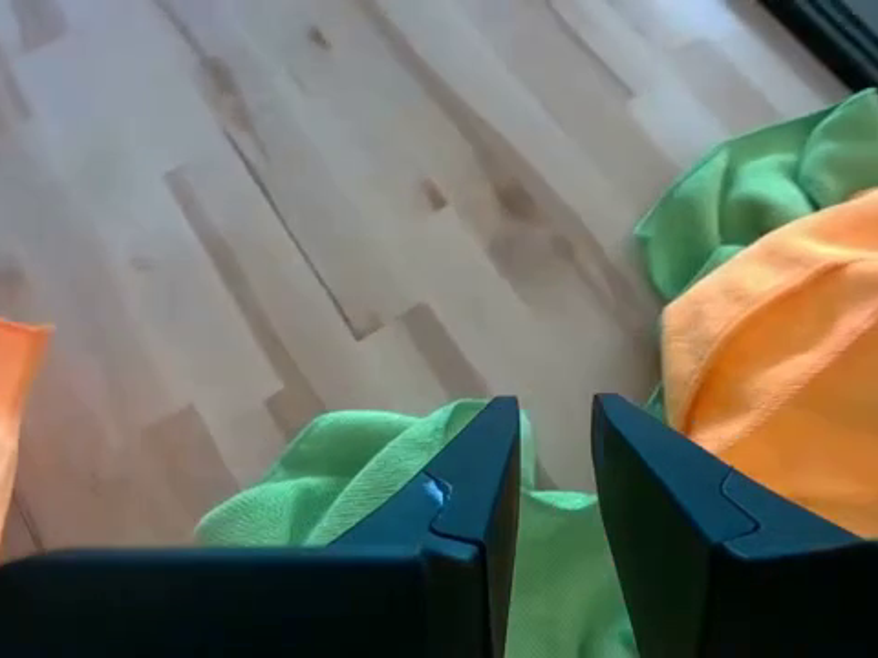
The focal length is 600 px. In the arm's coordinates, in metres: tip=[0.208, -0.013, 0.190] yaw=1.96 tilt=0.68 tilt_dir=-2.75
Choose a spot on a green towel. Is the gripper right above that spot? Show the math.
Green towel: pixel (352, 466)
Where the gripper would land: (537, 485)
Offset right in the picture ≈ -0.090 m
Offset up in the picture ≈ 0.010 m
Picture right, in the arm's axes = (cos(yaw), sin(yaw)) = (cos(1.96), sin(1.96)) = (-0.379, 0.925)
Picture up, in the arm's axes = (-sin(yaw), cos(yaw)) = (-0.925, -0.379)
Move = offset right · picture right + offset up · picture up = -0.090 · (-0.379, 0.925) + 0.010 · (-0.925, -0.379) = (0.025, -0.087) m
Goal = tip + move = (0.208, -0.013) + (0.025, -0.087) = (0.233, -0.100) m
Length of the move = √(0.025² + (-0.087)²) = 0.091 m
Lined up (within 0.02 m)? 0.091 ≥ 0.02, so no
